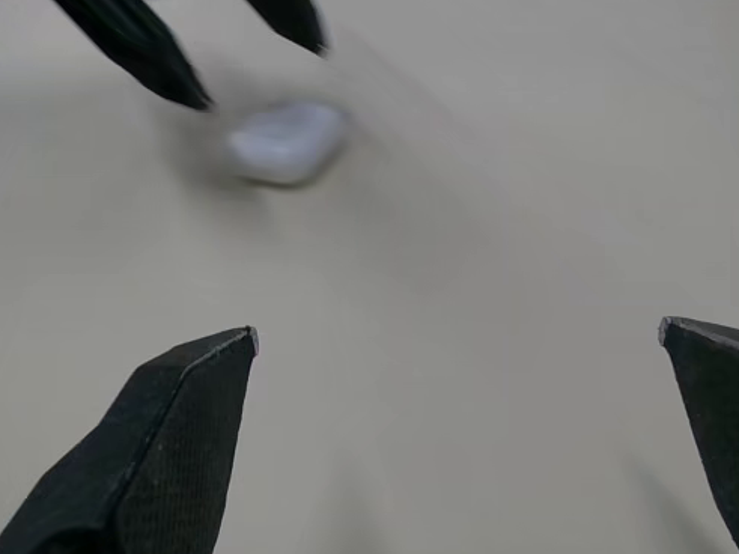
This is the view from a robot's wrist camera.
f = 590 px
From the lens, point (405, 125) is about 0.31 m away.
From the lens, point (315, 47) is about 0.28 m away.
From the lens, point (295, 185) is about 0.28 m away.
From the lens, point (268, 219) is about 0.27 m away.
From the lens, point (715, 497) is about 0.08 m away.
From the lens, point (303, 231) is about 0.26 m away.
